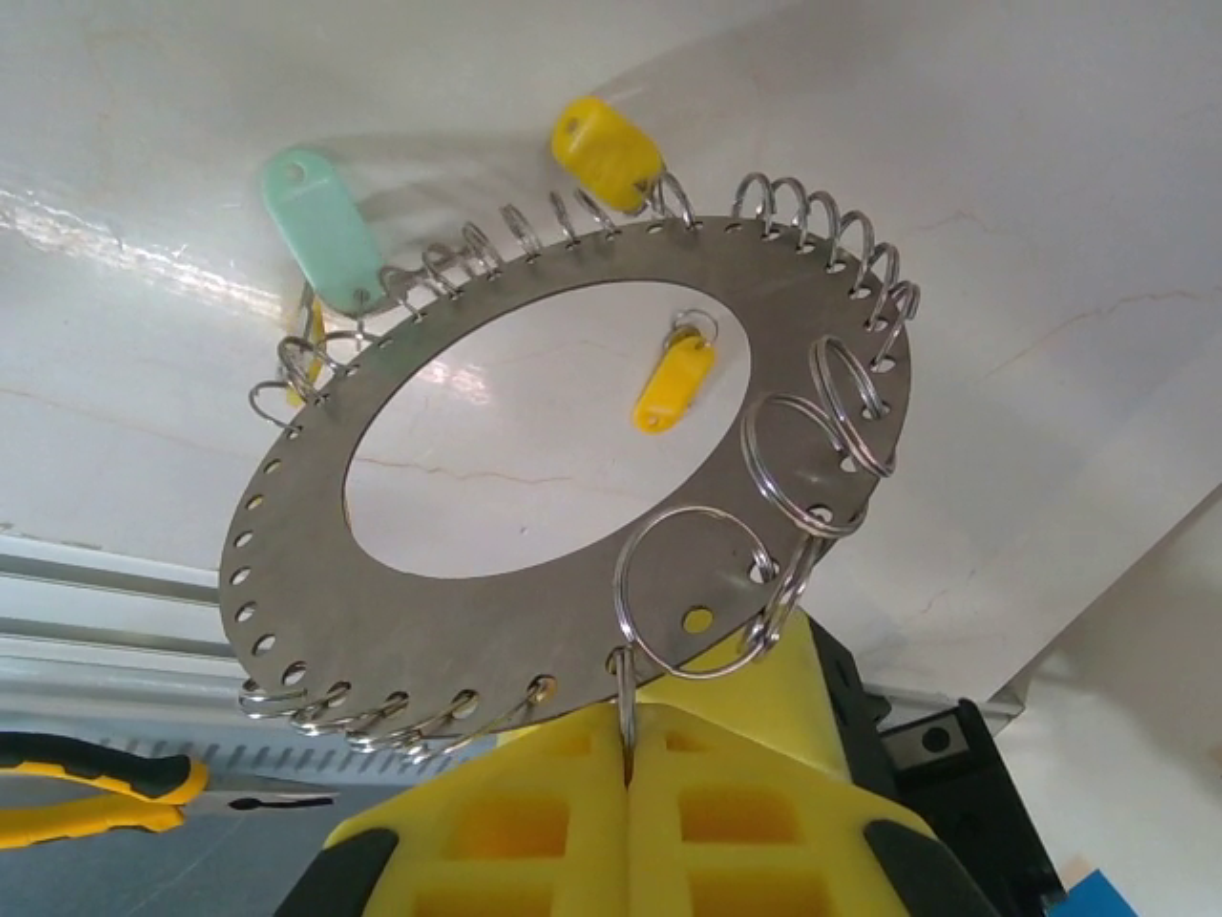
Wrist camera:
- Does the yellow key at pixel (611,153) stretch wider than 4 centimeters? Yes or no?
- No
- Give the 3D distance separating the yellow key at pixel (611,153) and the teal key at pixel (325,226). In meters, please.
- About 0.090 meters, straight-line.
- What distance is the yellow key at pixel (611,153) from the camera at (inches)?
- Approximately 9.2 inches.
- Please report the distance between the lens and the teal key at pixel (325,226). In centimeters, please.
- 22.3 centimeters, roughly.
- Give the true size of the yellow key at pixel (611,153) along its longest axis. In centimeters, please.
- Best guess, 3.7 centimeters.
